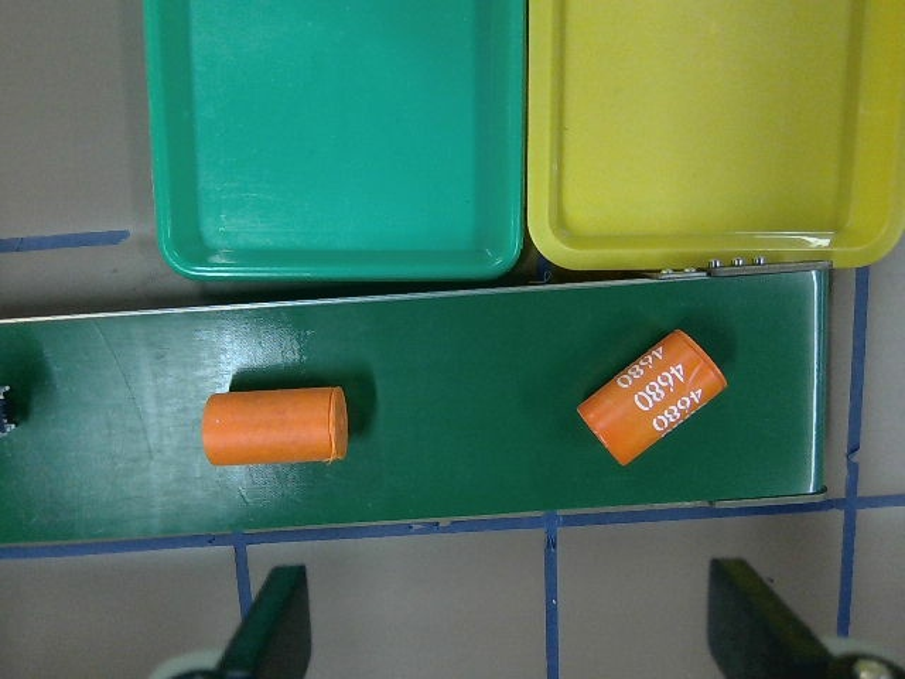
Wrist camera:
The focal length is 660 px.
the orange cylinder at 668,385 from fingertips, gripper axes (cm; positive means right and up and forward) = (+11.7, +0.3, +24.3)
